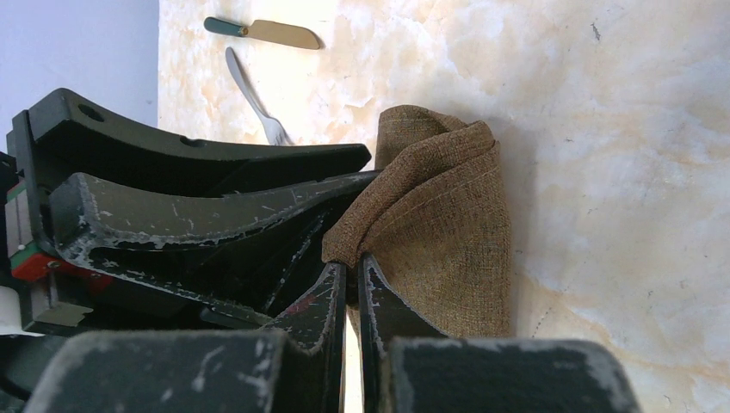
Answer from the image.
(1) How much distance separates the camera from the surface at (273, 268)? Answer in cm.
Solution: ~14.5 centimeters
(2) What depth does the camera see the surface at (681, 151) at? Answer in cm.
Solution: ~12.0 centimeters
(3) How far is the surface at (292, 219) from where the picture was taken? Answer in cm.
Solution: ~13.8 centimeters
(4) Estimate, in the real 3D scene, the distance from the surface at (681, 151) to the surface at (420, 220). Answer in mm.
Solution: ~89 millimeters
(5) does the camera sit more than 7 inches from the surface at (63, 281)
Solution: no
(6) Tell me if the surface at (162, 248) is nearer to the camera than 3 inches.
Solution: no
